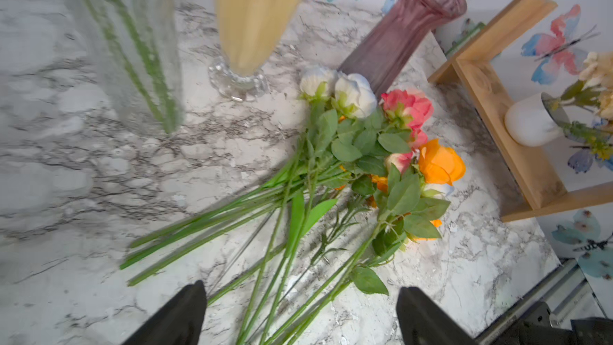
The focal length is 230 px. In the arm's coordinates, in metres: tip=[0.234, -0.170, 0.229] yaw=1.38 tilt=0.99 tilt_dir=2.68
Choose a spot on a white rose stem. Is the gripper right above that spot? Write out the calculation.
White rose stem: at (212, 289)
Where the gripper would land: (230, 292)
Offset right in the picture ≈ -0.021 m
Offset up in the picture ≈ 0.003 m
Picture right, in the arm's axes = (cos(yaw), sin(yaw)) = (cos(1.38), sin(1.38)) = (0.190, 0.982)
Picture up, in the arm's axes = (-sin(yaw), cos(yaw)) = (-0.982, 0.190)
Move = offset right · picture right + offset up · picture up = -0.021 · (0.190, 0.982) + 0.003 · (-0.982, 0.190) = (-0.007, -0.020) m
Target = tip + move = (0.234, -0.170) + (-0.007, -0.020) = (0.227, -0.190) m
Distance to move = √((-0.007)² + (-0.020)²) = 0.021 m
Lined up (within 0.02 m)? 0.021 ≥ 0.02, so no
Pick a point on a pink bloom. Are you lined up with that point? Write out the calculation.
Pink bloom: at (400, 160)
Where the gripper would land: (230, 292)
Offset right in the picture ≈ 0.227 m
Offset up in the picture ≈ 0.171 m
Picture right, in the arm's axes = (cos(yaw), sin(yaw)) = (cos(1.38), sin(1.38)) = (0.190, 0.982)
Picture up, in the arm's axes = (-sin(yaw), cos(yaw)) = (-0.982, 0.190)
Move = offset right · picture right + offset up · picture up = 0.227 · (0.190, 0.982) + 0.171 · (-0.982, 0.190) = (-0.125, 0.255) m
Target = tip + move = (0.234, -0.170) + (-0.125, 0.255) = (0.109, 0.085) m
Distance to move = √((-0.125)² + 0.255²) = 0.284 m
Lined up (within 0.02 m)? 0.284 ≥ 0.02, so no
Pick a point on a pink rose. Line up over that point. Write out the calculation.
Pink rose: at (407, 106)
Where the gripper would land: (230, 292)
Offset right in the picture ≈ 0.241 m
Offset up in the picture ≈ 0.256 m
Picture right, in the arm's axes = (cos(yaw), sin(yaw)) = (cos(1.38), sin(1.38)) = (0.190, 0.982)
Picture up, in the arm's axes = (-sin(yaw), cos(yaw)) = (-0.982, 0.190)
Move = offset right · picture right + offset up · picture up = 0.241 · (0.190, 0.982) + 0.256 · (-0.982, 0.190) = (-0.206, 0.285) m
Target = tip + move = (0.234, -0.170) + (-0.206, 0.285) = (0.028, 0.115) m
Distance to move = √((-0.206)² + 0.285²) = 0.352 m
Lined up before moving (within 0.02 m)? 0.352 ≥ 0.02, so no
